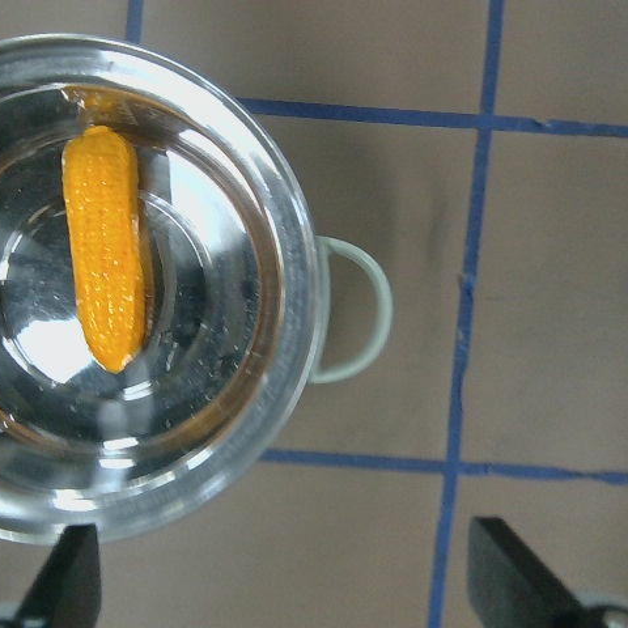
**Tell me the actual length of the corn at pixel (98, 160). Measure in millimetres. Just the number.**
136

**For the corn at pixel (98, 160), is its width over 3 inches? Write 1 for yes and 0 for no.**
0

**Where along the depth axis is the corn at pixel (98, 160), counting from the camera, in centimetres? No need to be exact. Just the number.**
32

